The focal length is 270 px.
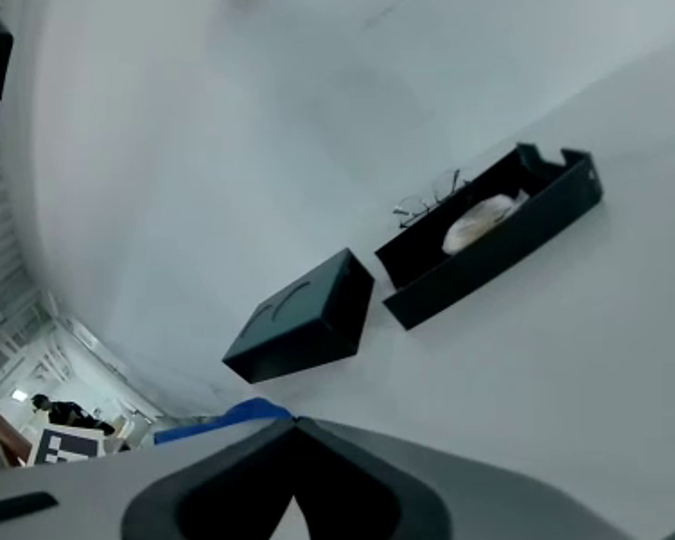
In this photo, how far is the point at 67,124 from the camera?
0.651 metres

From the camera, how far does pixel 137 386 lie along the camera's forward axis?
2419mm

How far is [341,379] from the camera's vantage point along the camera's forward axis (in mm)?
292

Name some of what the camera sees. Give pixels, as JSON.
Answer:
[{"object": "cloth", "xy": [230, 415]}]

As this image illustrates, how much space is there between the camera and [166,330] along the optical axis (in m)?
1.279

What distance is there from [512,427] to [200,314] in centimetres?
116.7

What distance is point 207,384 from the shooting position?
1.552 metres

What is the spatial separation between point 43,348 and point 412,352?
4.968 metres

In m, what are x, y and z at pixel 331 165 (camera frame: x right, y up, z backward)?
(-0.010, 0.225, -0.573)

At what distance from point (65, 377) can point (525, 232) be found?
5.558 m

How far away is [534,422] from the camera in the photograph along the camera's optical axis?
0.135 m

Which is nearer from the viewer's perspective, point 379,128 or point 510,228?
point 510,228

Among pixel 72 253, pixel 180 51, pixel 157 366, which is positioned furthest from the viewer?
pixel 157 366

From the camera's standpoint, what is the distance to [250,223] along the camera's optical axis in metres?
0.717

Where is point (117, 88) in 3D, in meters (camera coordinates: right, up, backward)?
(-0.605, 0.542, -0.550)

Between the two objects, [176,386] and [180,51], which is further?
[176,386]

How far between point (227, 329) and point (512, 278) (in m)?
1.066

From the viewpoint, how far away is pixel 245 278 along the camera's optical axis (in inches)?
33.57
